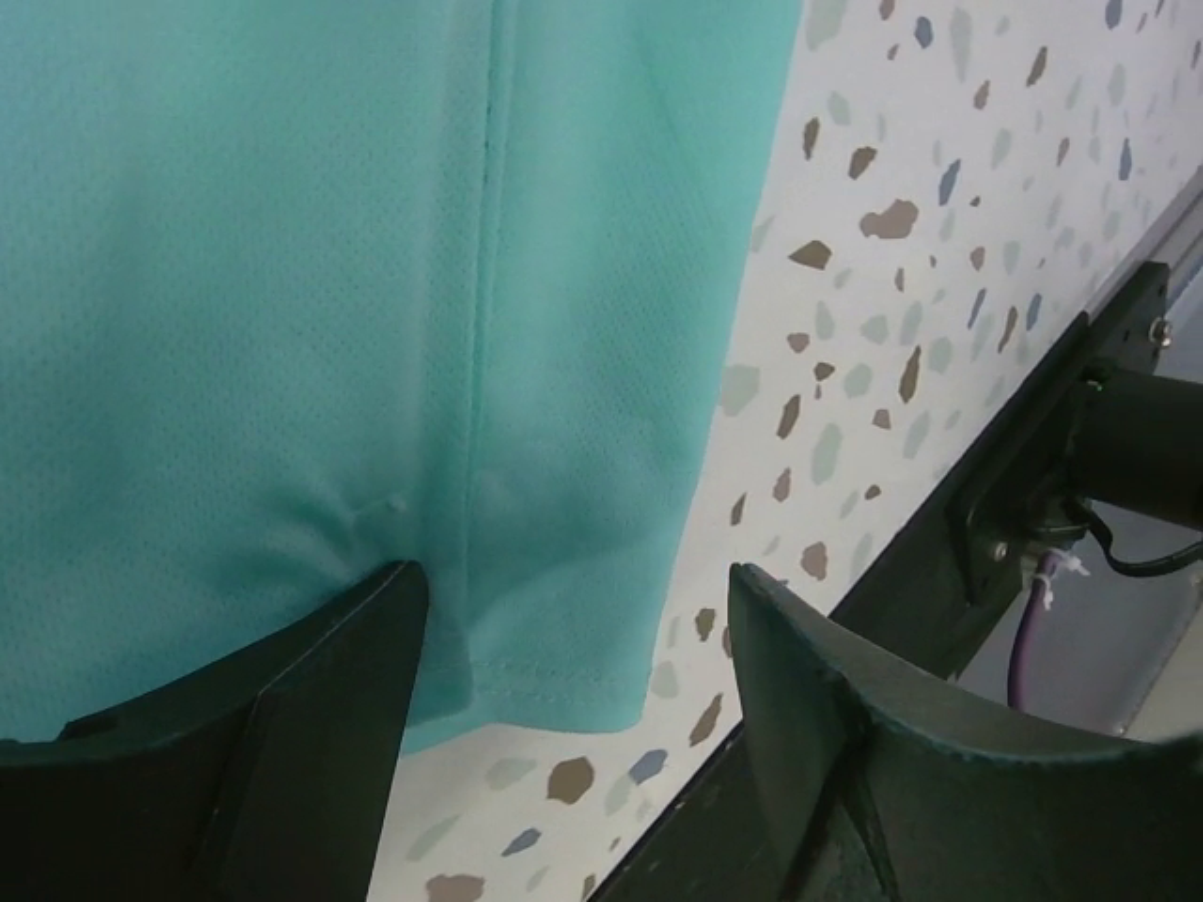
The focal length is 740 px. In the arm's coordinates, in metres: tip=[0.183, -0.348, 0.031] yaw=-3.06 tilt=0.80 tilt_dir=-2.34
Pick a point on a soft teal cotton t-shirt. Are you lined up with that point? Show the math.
Soft teal cotton t-shirt: at (369, 277)
Spot straight below the gripper: (527, 546)
Error right in the picture: about -0.028 m
Error up in the picture: about 0.059 m
Picture right, in the arm's axes = (cos(yaw), sin(yaw)) = (cos(-3.06), sin(-3.06)) = (-0.997, -0.082)
Picture up, in the arm's axes = (-sin(yaw), cos(yaw)) = (0.082, -0.997)
Move = error right * picture right + error up * picture up = -0.028 * (-0.997, -0.082) + 0.059 * (0.082, -0.997) = (0.033, -0.057) m
Target = tip + move = (0.183, -0.348) + (0.033, -0.057) = (0.216, -0.405) m
Length of the move = sqrt(0.033^2 + (-0.057)^2) = 0.066 m
Lined up (within 0.02 m)? 0.066 >= 0.02, so no
